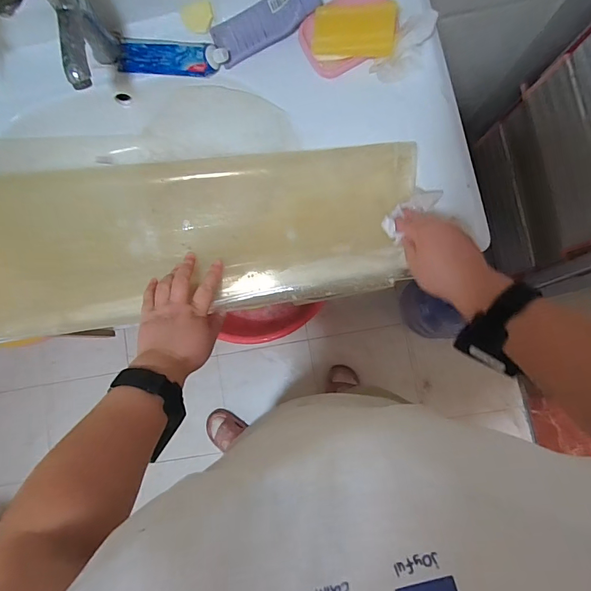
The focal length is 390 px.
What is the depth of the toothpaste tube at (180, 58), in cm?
57.9
